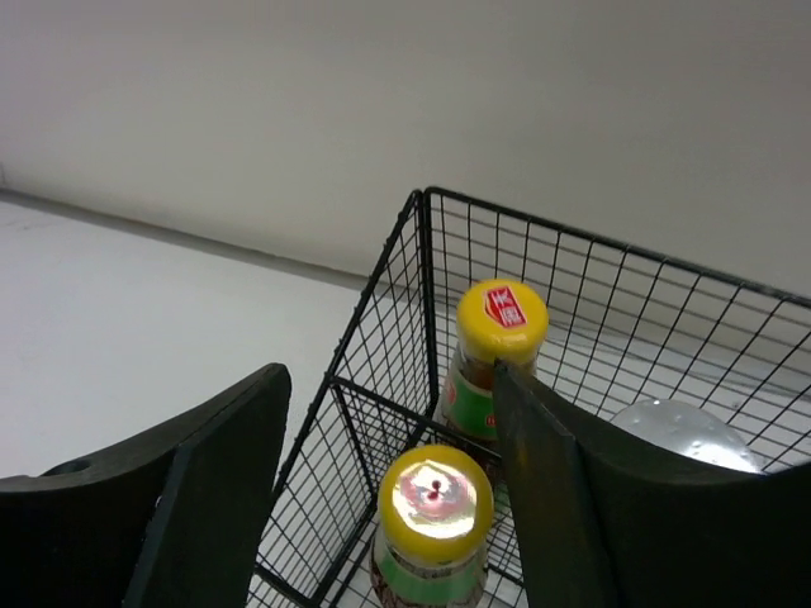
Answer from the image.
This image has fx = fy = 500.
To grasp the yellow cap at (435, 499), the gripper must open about 3 centimetres.
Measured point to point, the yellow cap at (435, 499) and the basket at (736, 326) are 37 centimetres apart.
